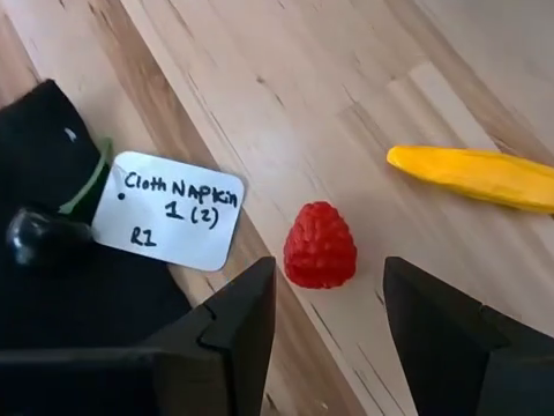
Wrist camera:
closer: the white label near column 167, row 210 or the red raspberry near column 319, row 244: The red raspberry.
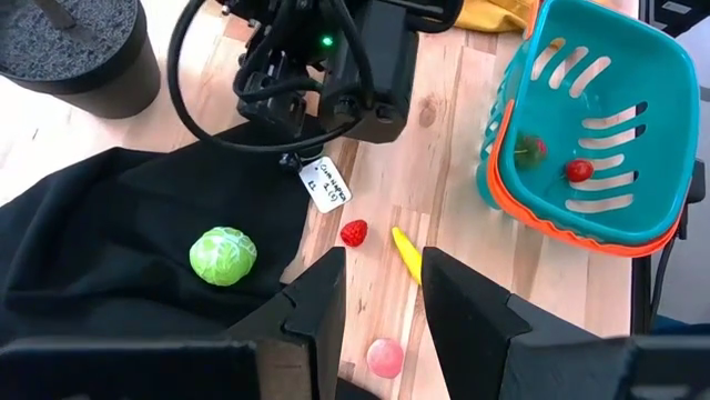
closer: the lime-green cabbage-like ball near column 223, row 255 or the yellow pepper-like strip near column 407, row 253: The lime-green cabbage-like ball.
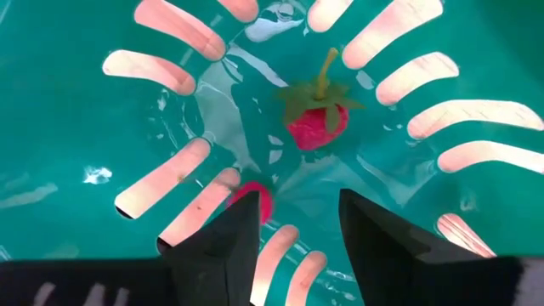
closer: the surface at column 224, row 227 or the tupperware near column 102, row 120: The surface at column 224, row 227.
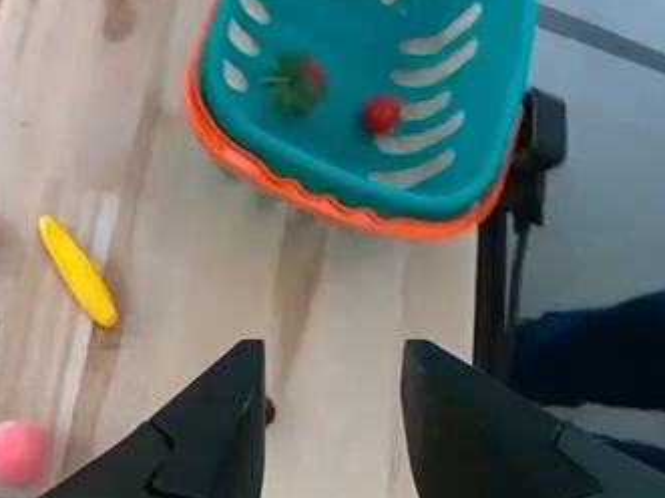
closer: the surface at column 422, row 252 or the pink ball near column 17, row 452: The pink ball near column 17, row 452.
